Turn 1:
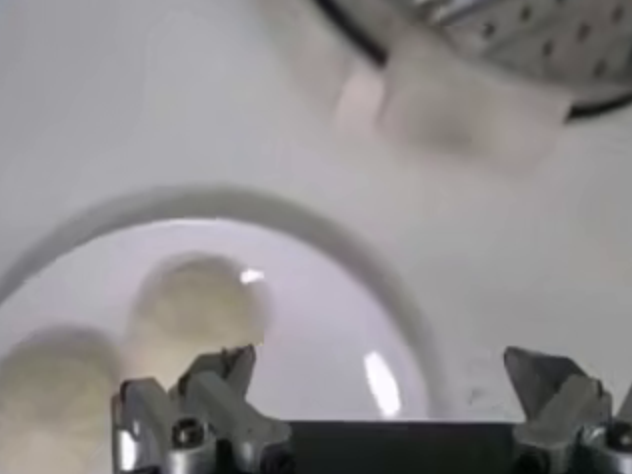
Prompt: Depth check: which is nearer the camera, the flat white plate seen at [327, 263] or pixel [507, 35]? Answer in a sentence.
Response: Pixel [507, 35] is nearer the lens.

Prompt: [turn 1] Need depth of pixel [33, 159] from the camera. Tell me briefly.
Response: Approximately 441 mm.

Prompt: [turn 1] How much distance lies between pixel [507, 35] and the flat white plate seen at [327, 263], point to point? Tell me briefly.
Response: Roughly 187 mm in a straight line.

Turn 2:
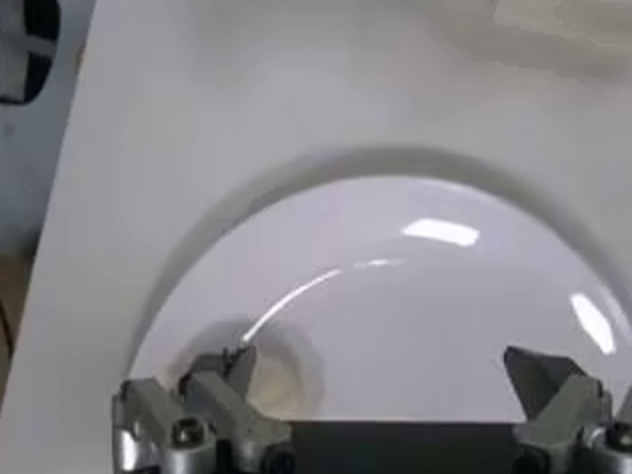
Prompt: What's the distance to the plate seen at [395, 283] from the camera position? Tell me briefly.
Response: Roughly 401 mm from the viewpoint.

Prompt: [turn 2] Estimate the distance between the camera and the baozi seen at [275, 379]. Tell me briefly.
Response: Depth: 396 mm.

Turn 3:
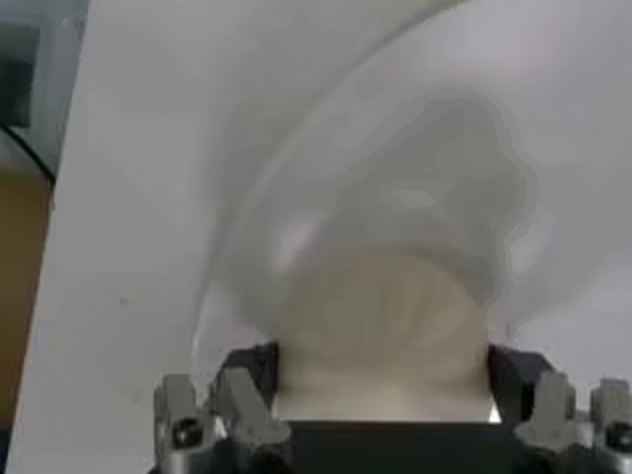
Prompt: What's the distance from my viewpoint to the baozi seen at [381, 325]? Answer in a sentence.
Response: The camera is 238 mm from the baozi seen at [381, 325].

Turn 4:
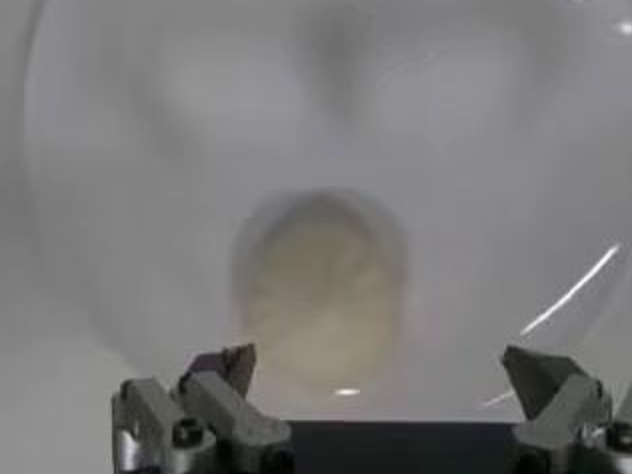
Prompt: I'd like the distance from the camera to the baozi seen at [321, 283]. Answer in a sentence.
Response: I'd say 339 mm.

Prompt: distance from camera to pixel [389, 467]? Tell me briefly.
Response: Around 152 mm.

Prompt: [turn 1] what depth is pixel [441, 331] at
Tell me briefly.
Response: About 480 mm.

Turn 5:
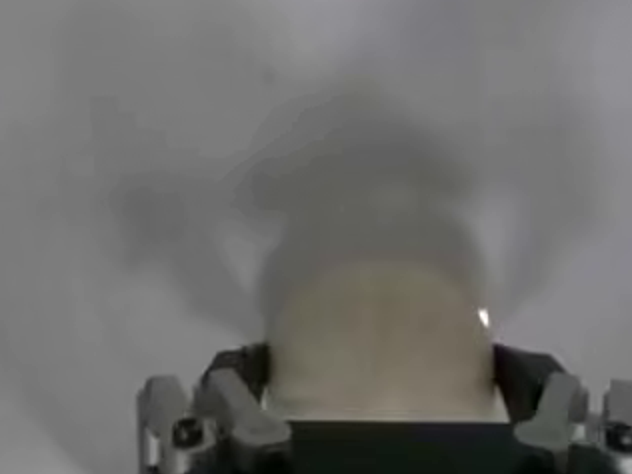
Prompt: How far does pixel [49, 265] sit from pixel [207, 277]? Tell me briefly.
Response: Roughly 54 mm in a straight line.

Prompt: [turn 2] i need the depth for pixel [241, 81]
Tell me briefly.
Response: 418 mm.

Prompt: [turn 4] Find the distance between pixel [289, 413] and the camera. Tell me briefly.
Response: Somewhere near 341 mm.

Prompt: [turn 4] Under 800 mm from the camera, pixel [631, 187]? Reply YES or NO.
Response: YES

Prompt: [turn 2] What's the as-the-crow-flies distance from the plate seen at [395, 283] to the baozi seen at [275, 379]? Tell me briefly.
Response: Straight line: 92 mm.

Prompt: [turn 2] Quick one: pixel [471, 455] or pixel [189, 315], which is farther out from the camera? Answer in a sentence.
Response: I'd go with pixel [189, 315].

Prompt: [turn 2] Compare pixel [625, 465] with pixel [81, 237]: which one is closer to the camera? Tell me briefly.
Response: Pixel [625, 465], it seems.

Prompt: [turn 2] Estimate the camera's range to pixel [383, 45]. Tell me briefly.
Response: Roughly 423 mm.

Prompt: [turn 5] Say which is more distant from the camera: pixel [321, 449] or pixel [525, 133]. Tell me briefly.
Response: Farther: pixel [525, 133]

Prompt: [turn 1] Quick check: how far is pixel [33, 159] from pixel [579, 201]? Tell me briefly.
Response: 399 mm or so.

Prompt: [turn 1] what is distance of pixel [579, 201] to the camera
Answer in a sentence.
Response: The depth is 501 mm.

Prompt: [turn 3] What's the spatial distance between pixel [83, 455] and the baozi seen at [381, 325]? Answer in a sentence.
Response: I'd say 130 mm.

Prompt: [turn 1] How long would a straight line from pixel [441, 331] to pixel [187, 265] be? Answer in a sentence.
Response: They're about 188 mm apart.

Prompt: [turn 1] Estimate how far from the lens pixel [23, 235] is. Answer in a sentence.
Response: Its depth is about 438 mm.

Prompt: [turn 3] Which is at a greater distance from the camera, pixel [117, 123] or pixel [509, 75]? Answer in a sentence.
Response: Pixel [117, 123] is further.

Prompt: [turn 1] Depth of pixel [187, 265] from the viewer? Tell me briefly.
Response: 438 mm or so.

